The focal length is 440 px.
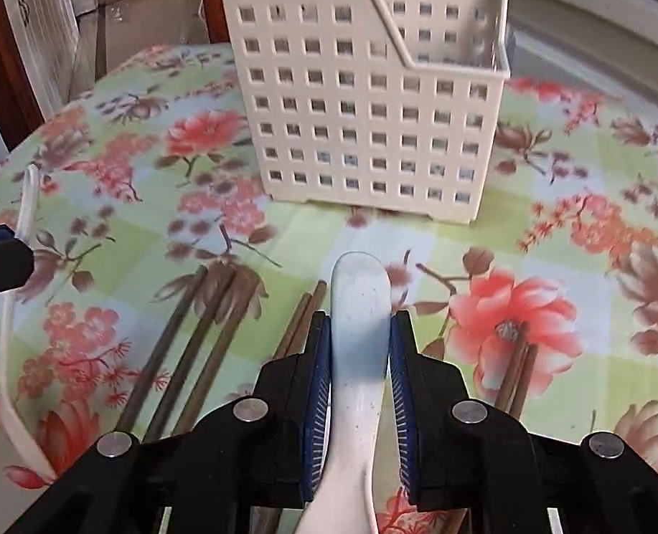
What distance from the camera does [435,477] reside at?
71 millimetres

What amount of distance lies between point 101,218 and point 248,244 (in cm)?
12.8

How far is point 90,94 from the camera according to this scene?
0.459 metres

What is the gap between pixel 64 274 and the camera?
272 millimetres

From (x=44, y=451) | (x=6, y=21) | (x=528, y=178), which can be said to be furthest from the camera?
(x=6, y=21)

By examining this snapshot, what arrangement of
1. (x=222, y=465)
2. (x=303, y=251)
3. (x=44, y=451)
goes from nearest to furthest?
(x=222, y=465) → (x=44, y=451) → (x=303, y=251)

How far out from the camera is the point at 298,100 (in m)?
0.233

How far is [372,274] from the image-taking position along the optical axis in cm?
14.1

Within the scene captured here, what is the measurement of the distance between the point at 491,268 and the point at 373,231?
0.076m

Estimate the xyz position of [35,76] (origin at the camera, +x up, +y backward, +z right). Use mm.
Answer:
(742, -1418, -1242)

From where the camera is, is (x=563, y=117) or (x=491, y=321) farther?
(x=563, y=117)

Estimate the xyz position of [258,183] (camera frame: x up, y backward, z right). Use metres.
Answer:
(0.060, -0.316, -0.052)

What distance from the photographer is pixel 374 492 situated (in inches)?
6.94

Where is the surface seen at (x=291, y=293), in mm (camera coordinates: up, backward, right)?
(-15, -250, -21)

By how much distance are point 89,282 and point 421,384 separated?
24.9 centimetres

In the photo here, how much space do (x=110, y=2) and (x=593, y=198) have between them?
5.116 metres

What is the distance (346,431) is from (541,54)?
25.83 inches

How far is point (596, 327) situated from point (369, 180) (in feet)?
0.527

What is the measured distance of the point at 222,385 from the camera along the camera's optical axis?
215 mm

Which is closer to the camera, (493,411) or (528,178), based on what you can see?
(493,411)

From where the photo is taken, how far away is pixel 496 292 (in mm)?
238

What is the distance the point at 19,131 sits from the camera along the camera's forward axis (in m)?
1.136

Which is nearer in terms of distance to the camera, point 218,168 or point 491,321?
point 491,321
